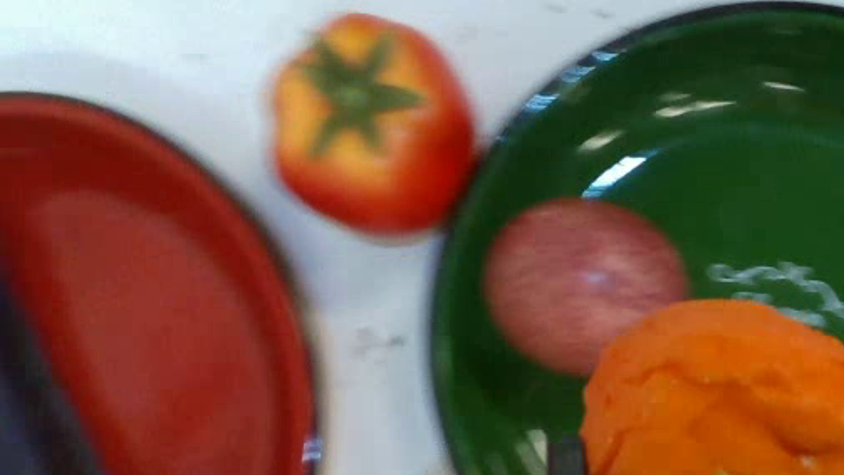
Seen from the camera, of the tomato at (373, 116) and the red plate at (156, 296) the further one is the red plate.
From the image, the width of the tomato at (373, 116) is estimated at 6.4 centimeters.
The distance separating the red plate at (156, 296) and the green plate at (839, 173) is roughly 26.0 centimeters.
